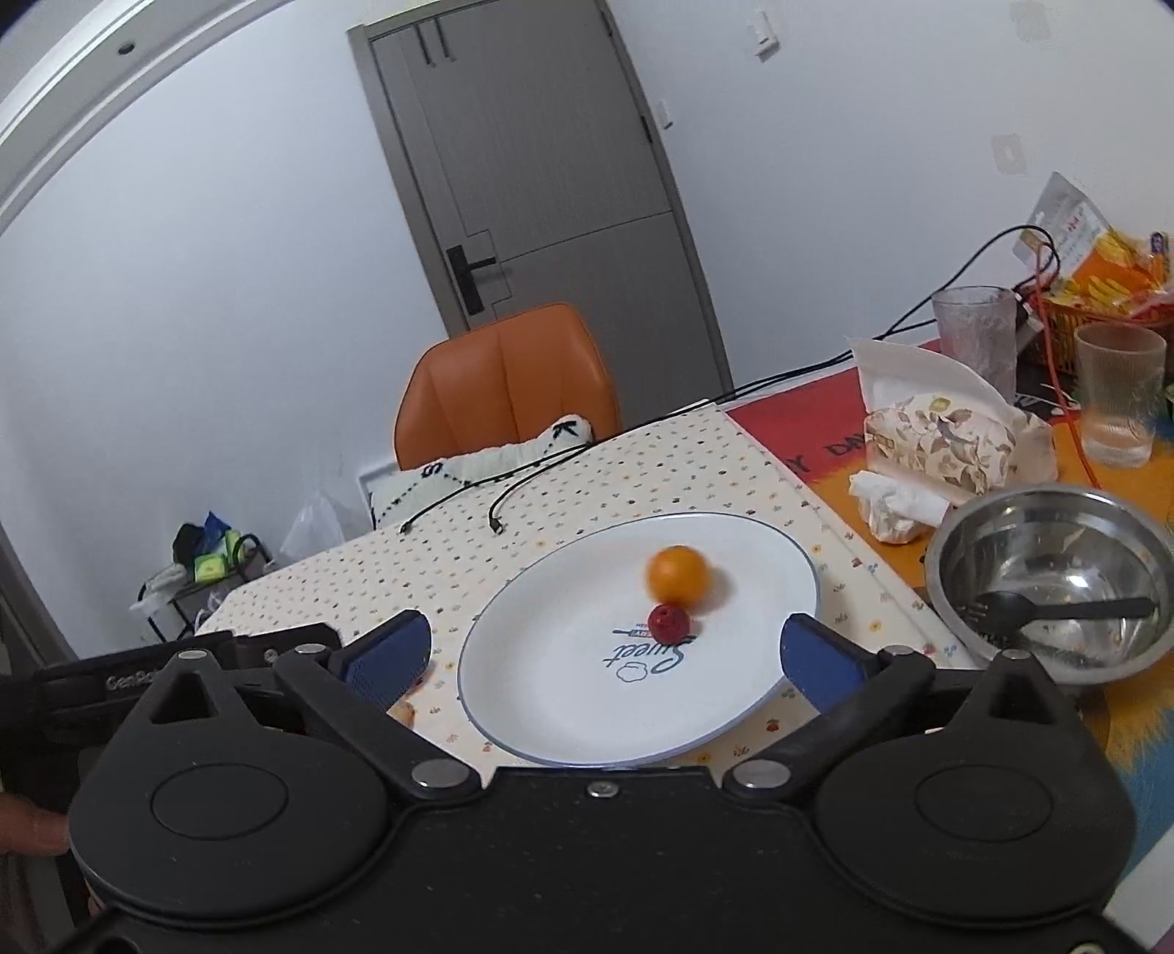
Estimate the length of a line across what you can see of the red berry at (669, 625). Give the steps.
Physical size ≈ 2.6 cm
Endpoints: (647, 620), (691, 630)
Size in pixels = √((691 - 647)² + (630 - 620)²) = 45 px
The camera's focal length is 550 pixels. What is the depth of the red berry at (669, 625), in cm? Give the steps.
Depth = focal length · physical size / size in pixels = 550 · 2.6 / 45 = 31.8 cm
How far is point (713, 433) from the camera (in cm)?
58.2
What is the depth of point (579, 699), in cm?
29.2
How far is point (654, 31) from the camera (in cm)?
120.1
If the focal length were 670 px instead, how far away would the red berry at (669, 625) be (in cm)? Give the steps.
Depth = focal length · physical size / size in pixels = 670 · 2.6 / 45 = 38.7 cm
